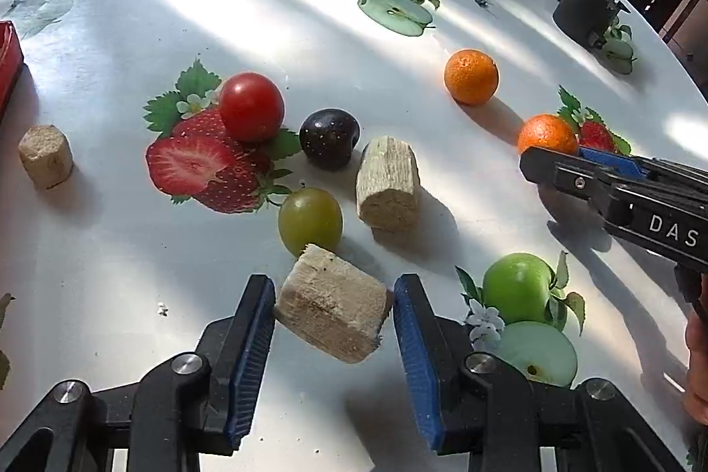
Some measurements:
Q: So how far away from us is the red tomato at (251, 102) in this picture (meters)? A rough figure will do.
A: 0.17
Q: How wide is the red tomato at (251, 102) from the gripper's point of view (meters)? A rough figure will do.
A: 0.03
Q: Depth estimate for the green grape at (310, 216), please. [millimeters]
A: 152
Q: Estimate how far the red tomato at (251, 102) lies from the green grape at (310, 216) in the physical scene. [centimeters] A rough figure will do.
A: 6
